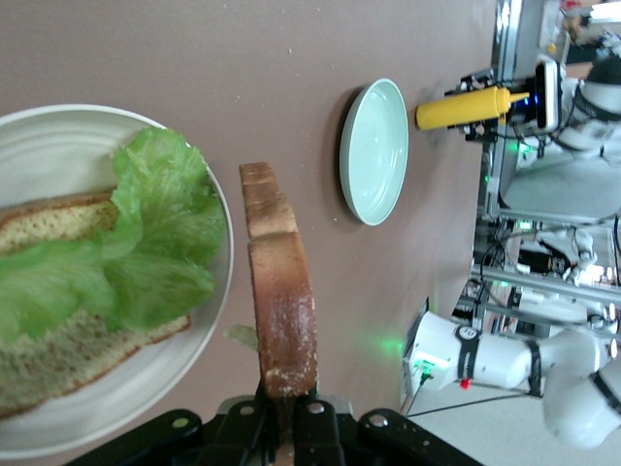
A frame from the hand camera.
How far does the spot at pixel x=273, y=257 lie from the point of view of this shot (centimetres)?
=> 12.7 centimetres
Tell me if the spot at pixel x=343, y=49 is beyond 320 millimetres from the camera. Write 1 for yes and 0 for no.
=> 1
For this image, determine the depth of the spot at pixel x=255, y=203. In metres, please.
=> 0.149 metres
